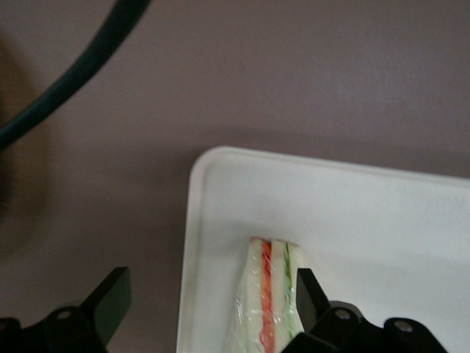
Depth of the sandwich near (269, 295) from the viewer?
Answer: 23.8 cm
How far do the fingertips need to slide left or right to match up with the cream tray near (382, 220)?
Answer: right by 14.0 cm
how far do I still have to push forward to be even with the cream tray near (382, 220)
Answer: 8.6 cm
Is the sandwich near (269, 295) on the gripper's right or left side?
Answer: right
up or down in the cam view to aim at the sandwich near (269, 295)
Answer: down
